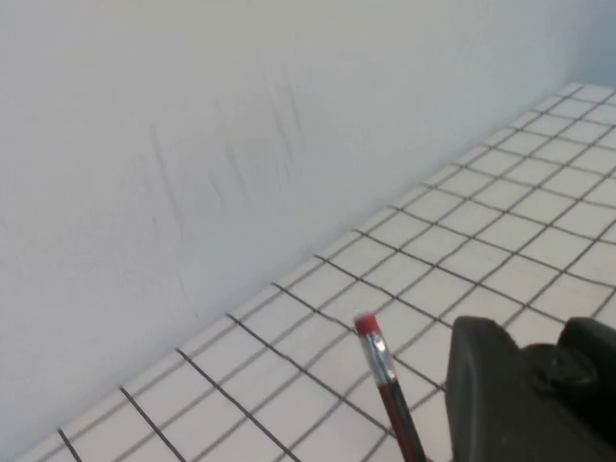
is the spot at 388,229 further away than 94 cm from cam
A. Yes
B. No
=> B.
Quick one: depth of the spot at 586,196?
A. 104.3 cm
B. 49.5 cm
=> B.
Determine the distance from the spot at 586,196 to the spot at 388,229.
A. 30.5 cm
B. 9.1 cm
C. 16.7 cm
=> C.
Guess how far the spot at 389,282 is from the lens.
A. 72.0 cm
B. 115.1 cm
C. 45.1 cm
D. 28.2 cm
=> C.
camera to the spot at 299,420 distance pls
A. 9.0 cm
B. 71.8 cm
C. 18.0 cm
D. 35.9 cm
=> D.
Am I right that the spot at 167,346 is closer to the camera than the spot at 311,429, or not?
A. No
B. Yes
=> A.
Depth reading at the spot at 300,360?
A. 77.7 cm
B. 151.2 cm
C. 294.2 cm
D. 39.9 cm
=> D.
